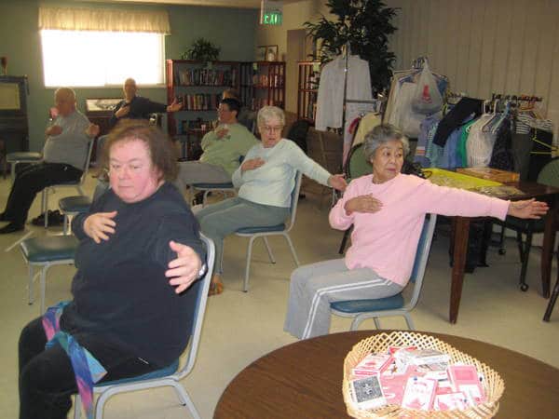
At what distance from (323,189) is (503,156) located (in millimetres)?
2133

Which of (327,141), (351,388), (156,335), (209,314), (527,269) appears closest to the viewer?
(351,388)

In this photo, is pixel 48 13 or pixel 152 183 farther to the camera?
pixel 48 13

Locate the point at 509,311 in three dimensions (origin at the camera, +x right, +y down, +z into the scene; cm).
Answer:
(140, 62, 341)

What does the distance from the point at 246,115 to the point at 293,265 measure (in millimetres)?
3880

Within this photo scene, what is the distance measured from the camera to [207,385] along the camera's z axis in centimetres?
252

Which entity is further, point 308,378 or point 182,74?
point 182,74

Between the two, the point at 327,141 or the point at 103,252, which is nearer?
the point at 103,252

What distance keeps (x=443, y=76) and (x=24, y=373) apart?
459cm

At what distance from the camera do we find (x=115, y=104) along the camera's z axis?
331 inches

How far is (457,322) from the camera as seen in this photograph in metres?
3.23

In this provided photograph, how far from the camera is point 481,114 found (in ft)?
14.7

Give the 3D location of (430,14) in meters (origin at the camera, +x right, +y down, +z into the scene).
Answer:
(1.55, -1.99, 5.73)

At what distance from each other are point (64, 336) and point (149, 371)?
0.28 m

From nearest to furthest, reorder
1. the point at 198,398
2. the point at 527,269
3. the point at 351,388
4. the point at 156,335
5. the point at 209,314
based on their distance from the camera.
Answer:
the point at 351,388
the point at 156,335
the point at 198,398
the point at 209,314
the point at 527,269

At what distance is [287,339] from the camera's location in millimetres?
2951

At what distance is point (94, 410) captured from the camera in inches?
69.4

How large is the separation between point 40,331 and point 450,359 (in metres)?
1.32

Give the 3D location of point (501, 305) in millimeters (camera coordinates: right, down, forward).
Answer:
(1383, 600, 3490)

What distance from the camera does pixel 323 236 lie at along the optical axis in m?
4.87

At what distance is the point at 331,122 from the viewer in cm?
596

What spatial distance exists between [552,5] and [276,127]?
2645mm

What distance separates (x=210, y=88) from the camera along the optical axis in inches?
354
